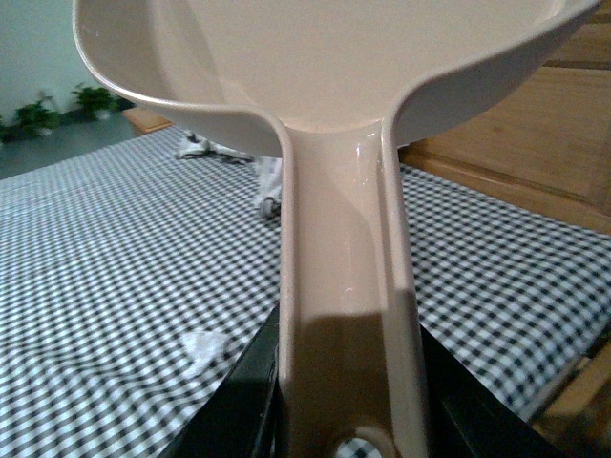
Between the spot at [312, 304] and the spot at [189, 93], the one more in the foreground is the spot at [312, 304].
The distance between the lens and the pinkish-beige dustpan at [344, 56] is 17.3 cm.
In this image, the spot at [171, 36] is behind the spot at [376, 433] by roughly 12.2 cm.
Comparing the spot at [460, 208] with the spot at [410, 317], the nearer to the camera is the spot at [410, 317].
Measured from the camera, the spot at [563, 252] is 57.2 cm away.
